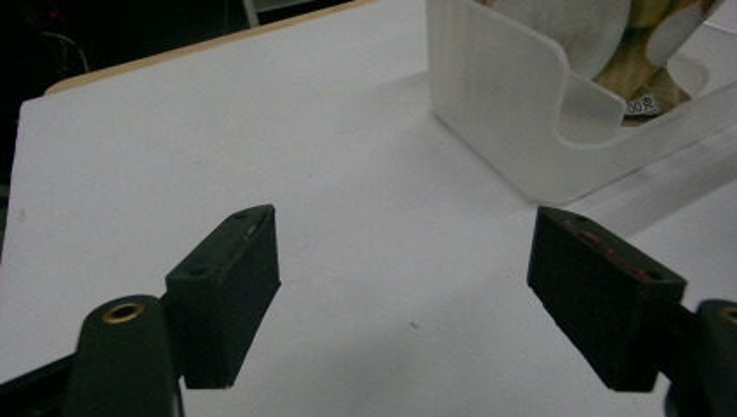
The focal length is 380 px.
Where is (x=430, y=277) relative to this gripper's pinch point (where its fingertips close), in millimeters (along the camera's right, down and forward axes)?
(22, 28, 80)

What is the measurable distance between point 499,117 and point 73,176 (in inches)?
11.26

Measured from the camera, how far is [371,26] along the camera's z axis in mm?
397

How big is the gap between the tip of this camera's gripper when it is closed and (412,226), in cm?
10.4

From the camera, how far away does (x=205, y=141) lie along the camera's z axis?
0.28 m

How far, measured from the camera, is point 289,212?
0.23 metres

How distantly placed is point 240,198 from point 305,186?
0.04 meters

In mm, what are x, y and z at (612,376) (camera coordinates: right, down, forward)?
(48, 33, 74)

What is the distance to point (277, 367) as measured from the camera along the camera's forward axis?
16.7cm

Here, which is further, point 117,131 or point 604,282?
point 117,131

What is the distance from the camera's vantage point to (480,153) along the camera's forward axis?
252 mm

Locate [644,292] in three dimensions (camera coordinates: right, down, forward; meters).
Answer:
(0.049, 0.015, 0.067)

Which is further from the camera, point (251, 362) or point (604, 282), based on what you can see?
point (251, 362)

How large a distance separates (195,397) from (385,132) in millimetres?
197

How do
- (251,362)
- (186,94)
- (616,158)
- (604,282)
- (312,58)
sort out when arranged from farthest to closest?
(312,58) → (186,94) → (616,158) → (251,362) → (604,282)

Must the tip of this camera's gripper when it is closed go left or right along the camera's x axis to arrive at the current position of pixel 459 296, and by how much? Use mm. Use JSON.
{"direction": "right", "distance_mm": 35}

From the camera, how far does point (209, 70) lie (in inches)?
13.92

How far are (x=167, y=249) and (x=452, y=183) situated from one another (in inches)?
6.84

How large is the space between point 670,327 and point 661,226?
6.88 inches

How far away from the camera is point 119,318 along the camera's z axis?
0.214 ft

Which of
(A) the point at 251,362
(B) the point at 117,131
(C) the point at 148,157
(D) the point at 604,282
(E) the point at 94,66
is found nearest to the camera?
(D) the point at 604,282

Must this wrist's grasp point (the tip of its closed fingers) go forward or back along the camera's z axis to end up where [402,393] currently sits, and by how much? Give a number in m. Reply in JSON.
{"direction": "forward", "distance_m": 0.044}

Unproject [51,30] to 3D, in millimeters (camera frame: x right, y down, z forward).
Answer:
(-1140, -642, 1347)

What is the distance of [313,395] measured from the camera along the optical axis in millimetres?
159

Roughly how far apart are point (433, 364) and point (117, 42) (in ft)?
5.89

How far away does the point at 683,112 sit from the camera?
0.20 metres

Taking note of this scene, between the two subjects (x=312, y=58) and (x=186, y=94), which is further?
(x=312, y=58)
